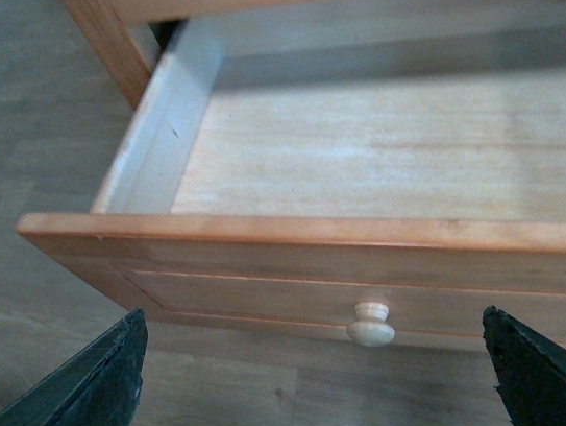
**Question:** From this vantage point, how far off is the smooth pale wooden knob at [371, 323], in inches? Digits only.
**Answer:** 8.5

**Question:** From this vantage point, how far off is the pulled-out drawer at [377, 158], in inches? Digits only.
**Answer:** 13.0

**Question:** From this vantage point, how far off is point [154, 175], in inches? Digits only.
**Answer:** 12.3

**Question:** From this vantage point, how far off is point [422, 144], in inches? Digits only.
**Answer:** 12.9

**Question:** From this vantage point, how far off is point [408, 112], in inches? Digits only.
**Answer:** 13.7

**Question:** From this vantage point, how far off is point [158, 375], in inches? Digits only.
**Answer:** 23.0

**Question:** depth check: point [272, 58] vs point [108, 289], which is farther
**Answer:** point [272, 58]

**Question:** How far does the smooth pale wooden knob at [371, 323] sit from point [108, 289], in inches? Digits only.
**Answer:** 7.0

